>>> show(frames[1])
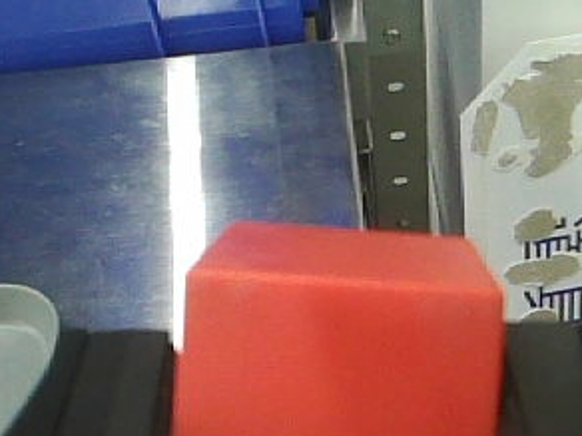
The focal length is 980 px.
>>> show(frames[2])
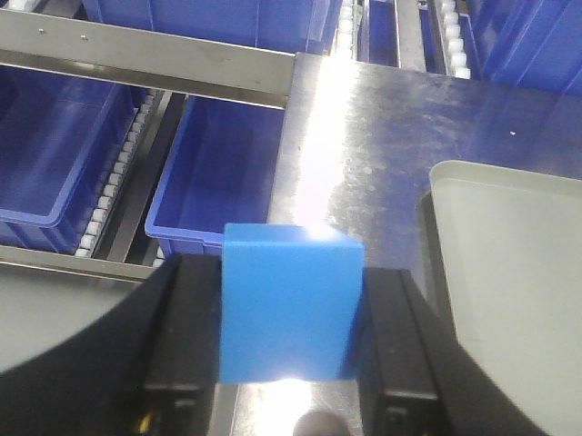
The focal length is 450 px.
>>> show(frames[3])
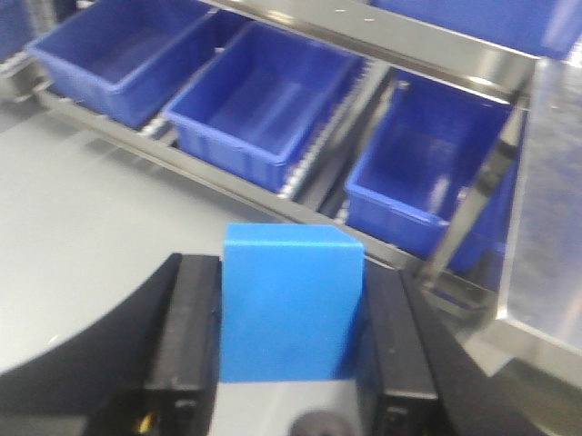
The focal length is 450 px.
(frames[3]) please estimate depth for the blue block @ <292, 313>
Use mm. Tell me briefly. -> Maybe 106 millimeters.
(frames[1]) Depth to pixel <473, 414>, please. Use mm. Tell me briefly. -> Around 100 millimeters.
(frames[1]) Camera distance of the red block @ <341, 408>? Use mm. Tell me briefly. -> About 99 millimeters from the camera.
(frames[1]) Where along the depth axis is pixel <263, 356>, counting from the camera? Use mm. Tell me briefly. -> About 98 millimeters.
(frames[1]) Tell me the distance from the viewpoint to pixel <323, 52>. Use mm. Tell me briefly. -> That's 569 millimeters.
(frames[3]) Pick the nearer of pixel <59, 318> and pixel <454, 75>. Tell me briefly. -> Pixel <454, 75> is nearer.
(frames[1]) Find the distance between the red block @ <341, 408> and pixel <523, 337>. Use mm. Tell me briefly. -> approx 22 millimeters
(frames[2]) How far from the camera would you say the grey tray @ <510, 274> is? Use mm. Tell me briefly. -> Maybe 349 millimeters.
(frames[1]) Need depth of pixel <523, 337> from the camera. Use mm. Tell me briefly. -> Its depth is about 107 millimeters.
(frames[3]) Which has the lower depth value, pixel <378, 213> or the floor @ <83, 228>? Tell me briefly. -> Pixel <378, 213> is nearer the lens.
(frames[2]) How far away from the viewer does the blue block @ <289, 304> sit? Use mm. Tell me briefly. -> Around 107 millimeters.
